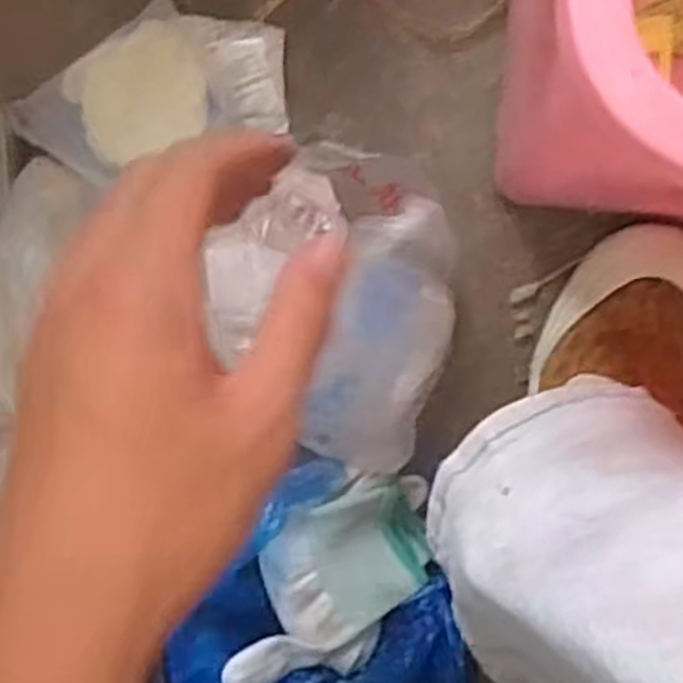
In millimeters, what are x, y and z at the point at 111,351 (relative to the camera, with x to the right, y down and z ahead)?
(-60, 2, 239)

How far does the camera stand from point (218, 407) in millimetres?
239

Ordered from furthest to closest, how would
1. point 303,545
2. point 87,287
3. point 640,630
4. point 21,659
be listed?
point 303,545
point 640,630
point 87,287
point 21,659

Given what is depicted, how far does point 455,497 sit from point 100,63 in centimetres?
32.2

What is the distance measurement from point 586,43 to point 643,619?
17.7 centimetres

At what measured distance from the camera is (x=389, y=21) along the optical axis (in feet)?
1.811

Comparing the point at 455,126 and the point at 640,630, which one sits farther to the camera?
the point at 455,126

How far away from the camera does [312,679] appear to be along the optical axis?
0.527 metres

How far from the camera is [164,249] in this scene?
0.248 m

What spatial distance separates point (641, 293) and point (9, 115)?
366 millimetres

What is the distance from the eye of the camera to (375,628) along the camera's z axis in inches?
20.97

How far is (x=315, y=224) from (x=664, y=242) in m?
0.193

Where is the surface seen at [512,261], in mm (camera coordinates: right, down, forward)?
(98, -47, 559)

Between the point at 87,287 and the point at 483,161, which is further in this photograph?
the point at 483,161

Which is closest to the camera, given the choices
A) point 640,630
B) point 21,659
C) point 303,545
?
point 21,659

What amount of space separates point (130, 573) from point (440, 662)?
0.343m

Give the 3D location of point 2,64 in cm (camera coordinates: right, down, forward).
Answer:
(-20.2, -16.4, 53.4)

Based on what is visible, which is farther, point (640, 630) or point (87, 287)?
point (640, 630)

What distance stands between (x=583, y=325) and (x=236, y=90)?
235 mm

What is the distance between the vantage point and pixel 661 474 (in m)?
0.379

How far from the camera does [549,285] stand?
21.84 inches

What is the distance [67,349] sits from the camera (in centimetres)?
24.1

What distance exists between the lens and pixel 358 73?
553 millimetres
